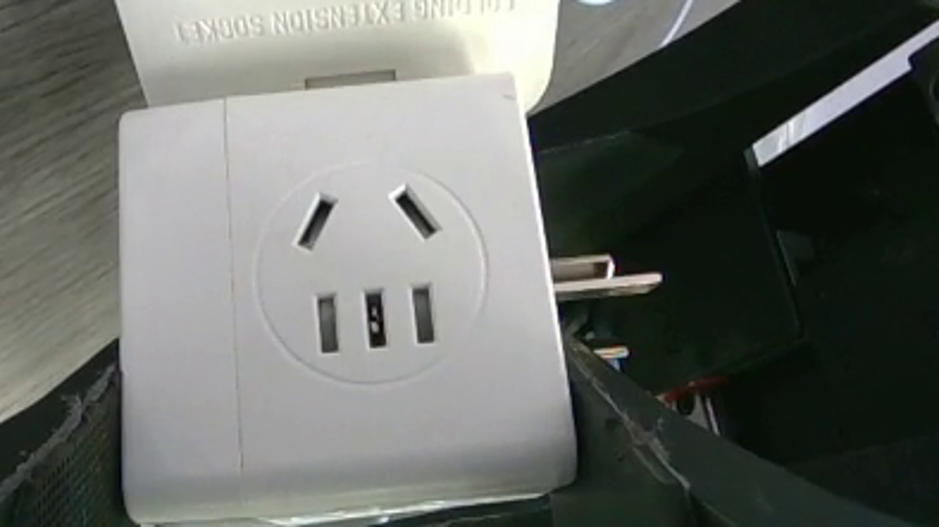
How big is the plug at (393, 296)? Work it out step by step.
True size ≈ 5.7 cm
Edges: (121, 325), (548, 281)
Size in the image = √((548 − 121)² + (325 − 281)²) = 429 px
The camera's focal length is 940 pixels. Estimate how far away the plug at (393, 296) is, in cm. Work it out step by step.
Depth = focal length × true size / size in the image = 940 × 5.7 / 429 = 12.5 cm
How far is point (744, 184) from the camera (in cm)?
19.4
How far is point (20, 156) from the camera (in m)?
0.17
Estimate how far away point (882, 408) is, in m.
0.16
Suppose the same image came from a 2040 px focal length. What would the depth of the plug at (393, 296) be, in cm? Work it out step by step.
Depth = focal length × true size / size in the image = 2040 × 5.7 / 429 = 27.1 cm
